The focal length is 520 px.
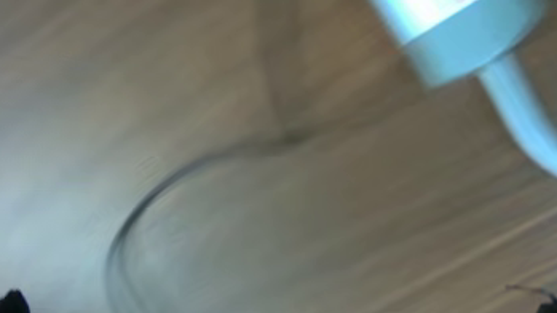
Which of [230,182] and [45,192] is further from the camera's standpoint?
[45,192]

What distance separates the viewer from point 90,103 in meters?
0.348

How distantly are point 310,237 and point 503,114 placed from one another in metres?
0.136

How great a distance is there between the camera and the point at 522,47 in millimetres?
295

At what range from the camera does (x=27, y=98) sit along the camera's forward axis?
0.356 metres

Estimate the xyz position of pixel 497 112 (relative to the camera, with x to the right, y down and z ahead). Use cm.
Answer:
(12.7, -2.6, 29.9)

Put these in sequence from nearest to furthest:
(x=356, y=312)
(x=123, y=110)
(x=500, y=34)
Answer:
(x=500, y=34), (x=356, y=312), (x=123, y=110)

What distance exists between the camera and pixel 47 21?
0.350 m

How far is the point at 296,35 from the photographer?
31.9cm

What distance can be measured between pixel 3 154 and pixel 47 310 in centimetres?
11.3

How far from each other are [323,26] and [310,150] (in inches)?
3.03

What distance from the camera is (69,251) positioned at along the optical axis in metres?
0.357

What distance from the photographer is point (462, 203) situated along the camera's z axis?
30.7cm

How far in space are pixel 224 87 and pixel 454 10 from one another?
0.474 ft

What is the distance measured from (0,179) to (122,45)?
0.130 metres

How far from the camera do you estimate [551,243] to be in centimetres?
29.9

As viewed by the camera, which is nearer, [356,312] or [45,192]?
[356,312]

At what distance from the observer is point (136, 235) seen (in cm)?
34.7

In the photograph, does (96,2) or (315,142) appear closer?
(315,142)

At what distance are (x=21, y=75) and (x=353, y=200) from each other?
0.242 metres

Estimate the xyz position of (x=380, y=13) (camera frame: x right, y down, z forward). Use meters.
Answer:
(0.062, -0.086, 0.309)

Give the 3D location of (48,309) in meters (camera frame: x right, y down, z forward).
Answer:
(-0.160, 0.106, 0.363)

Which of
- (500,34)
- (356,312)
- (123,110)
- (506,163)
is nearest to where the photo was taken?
(500,34)
